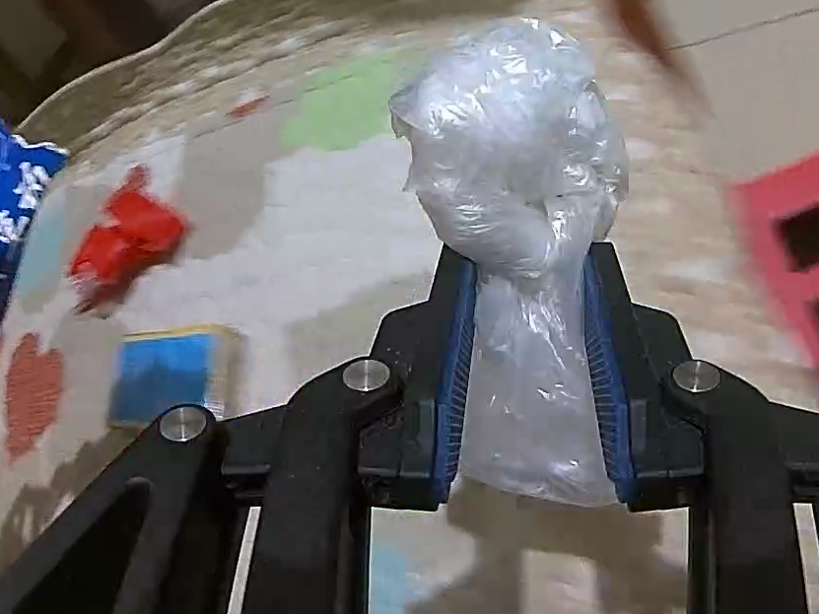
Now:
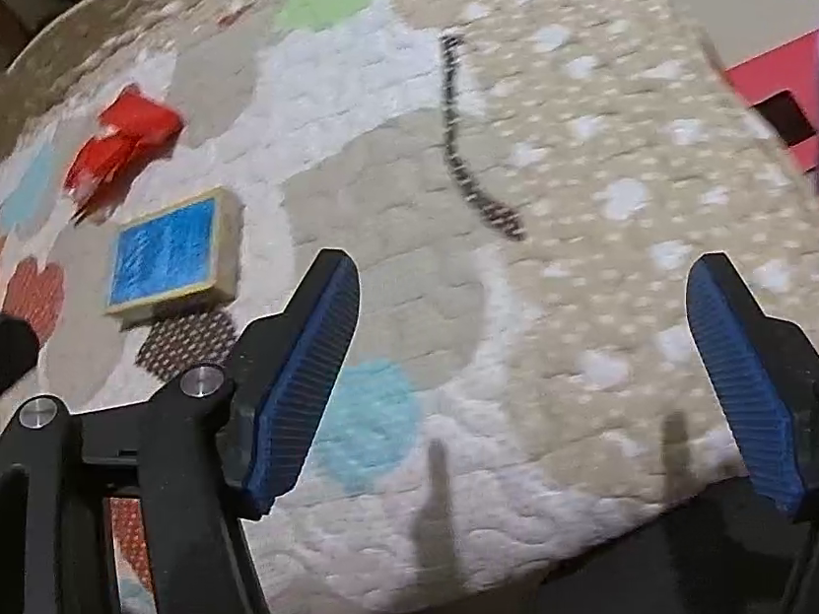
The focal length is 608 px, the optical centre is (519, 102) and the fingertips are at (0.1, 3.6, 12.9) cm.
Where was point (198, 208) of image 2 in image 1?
[197, 340]
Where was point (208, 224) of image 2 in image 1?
[205, 360]
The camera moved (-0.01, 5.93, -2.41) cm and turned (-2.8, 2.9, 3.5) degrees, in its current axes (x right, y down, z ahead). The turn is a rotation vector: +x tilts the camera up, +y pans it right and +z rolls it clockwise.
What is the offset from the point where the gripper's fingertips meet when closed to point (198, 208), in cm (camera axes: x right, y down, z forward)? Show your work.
In image 1: (197, 340)
Lens distortion: too large to triangulate
Estimated depth: about 26.1 cm
Right of the camera: about -15.5 cm
Down from the camera: about 5.1 cm
Offset = (right, down, depth) - fingertips = (-15.5, 5.1, 26.1) - (0.1, 3.6, 12.9) = (-15.6, 1.5, 13.2) cm
Between the fingers? no
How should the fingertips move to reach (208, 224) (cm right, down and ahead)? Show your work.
In image 1: (205, 360)
Lens distortion: too large to triangulate
Estimated depth: about 25.4 cm
Right of the camera: about -14.6 cm
Down from the camera: about 5.7 cm
Offset = (right, down, depth) - fingertips = (-14.6, 5.7, 25.4) - (0.1, 3.6, 12.9) = (-14.7, 2.1, 12.5) cm
Between the fingers? no
